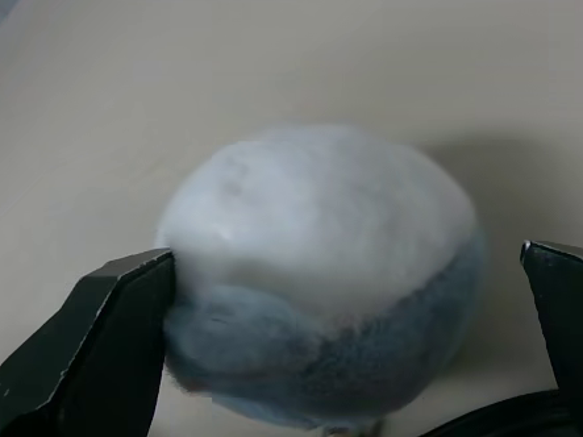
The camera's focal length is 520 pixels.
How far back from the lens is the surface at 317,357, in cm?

8.4 cm from the camera.

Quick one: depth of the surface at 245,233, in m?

I'd say 0.090 m.

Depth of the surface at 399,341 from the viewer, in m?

That's 0.090 m.

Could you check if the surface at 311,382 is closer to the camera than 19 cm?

Yes

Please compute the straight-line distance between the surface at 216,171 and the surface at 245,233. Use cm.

Looks like 2.0 cm.

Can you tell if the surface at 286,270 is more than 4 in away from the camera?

No

